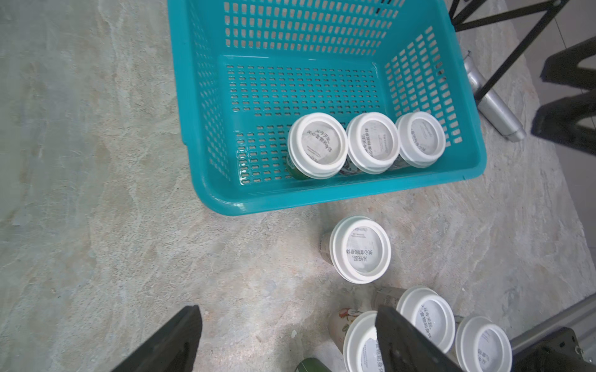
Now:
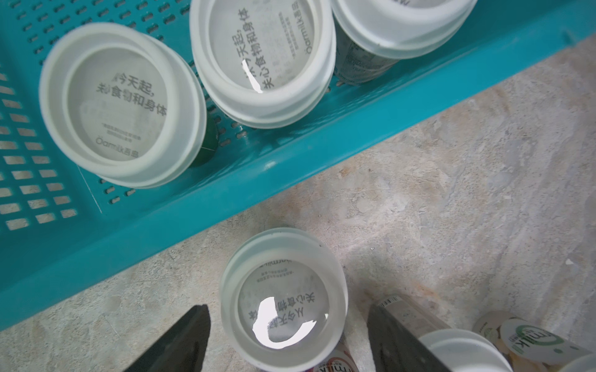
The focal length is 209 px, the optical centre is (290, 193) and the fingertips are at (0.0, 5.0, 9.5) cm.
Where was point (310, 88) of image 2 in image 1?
[388, 164]
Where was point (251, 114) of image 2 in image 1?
[365, 164]
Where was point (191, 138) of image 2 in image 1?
[341, 165]
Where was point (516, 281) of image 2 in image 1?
[442, 294]
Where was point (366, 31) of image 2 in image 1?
[406, 153]
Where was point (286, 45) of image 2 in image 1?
[379, 146]
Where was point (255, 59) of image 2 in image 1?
[368, 146]
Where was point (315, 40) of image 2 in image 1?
[393, 149]
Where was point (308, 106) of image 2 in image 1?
[383, 170]
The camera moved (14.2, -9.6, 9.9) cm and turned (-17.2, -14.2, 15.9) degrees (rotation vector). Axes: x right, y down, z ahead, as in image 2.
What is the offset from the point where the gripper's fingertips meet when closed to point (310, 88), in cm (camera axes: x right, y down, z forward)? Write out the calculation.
In image 1: (388, 164)
Lens distortion: small
Without the rotation = (388, 164) rotated by (17.2, 14.2, -15.9) degrees = (453, 39)
Shift in x = 453 − 310 = 143 px
Pixels from centre = 453 − 290 = 163 px
Depth = (focal length × move right − pixels from centre × move ahead) ÷ shift = (209 × 14.2 − 163 × 9.9) ÷ 143 = (2967.8 − 1613.7) ÷ 143 = 1354.1 ÷ 143 = 9.5 cm
Right of the camera ≈ 0.9 cm
Down from the camera ≈ -4.5 cm
From the fingertips = (right, down, depth) − fingertips = (0.9, -4.5, 9.5) − (0.0, 5.0, 9.5) = (0.9, -9.5, 0.0) cm
Between the fingers? no
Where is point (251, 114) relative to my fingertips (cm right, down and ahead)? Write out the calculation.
In image 1: (365, 164)
Lens distortion: small
Without the rotation = (365, 164) rotated by (17.2, 14.2, -15.9) degrees = (420, 52)
Shift in x = 420 − 251 = 169 px
Pixels from centre = 420 − 290 = 130 px
Depth = (focal length × move right − pixels from centre × move ahead) ÷ shift = (209 × 14.2 − 130 × 9.9) ÷ 169 = (2967.8 − 1287) ÷ 169 = 1680.8 ÷ 169 = 9.9 cm
Right of the camera ≈ -1.9 cm
Down from the camera ≈ -3.6 cm
From the fingertips = (right, down, depth) − fingertips = (-1.9, -3.6, 9.9) − (0.0, 5.0, 9.5) = (-1.9, -8.6, 0.4) cm
Between the fingers? no
